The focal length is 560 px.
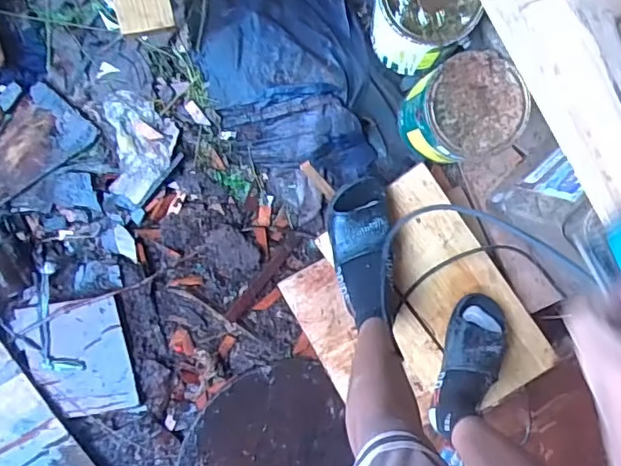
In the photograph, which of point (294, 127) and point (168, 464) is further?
point (168, 464)

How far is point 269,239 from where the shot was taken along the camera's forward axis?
3.512 feet

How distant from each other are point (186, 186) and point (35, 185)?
26.9 cm

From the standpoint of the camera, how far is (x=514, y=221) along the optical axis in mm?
930

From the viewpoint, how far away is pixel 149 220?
40.92 inches

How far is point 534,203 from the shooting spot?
33.51 inches

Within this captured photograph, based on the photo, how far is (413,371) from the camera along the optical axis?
43.35 inches

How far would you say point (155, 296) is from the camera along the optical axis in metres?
1.056

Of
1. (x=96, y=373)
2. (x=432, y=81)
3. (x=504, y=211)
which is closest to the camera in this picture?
(x=432, y=81)

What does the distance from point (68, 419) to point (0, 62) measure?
2.147 ft

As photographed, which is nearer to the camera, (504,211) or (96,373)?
(504,211)

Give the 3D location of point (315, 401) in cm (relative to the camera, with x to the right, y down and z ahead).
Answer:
(1.0, 34.0, 112.4)

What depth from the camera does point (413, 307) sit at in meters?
1.066

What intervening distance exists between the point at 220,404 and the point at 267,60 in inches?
25.90

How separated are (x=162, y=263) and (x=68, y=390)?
302 millimetres

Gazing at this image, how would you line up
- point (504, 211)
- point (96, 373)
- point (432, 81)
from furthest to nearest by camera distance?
1. point (96, 373)
2. point (504, 211)
3. point (432, 81)

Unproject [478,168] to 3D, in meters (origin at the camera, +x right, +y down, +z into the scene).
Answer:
(0.321, -0.123, 1.049)

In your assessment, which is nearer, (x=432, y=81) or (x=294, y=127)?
(x=432, y=81)

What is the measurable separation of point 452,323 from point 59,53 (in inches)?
33.72

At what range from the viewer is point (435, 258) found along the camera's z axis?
1.041 meters

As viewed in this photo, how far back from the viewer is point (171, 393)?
1.103m

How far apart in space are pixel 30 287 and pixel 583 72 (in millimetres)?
1018

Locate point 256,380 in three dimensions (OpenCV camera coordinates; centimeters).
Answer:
(-10.5, 29.1, 110.6)
